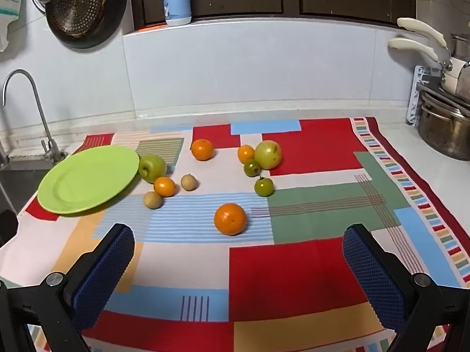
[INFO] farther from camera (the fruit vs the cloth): the fruit
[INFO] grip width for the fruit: 1.6 in
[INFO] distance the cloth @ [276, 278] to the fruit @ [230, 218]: 3.6 in
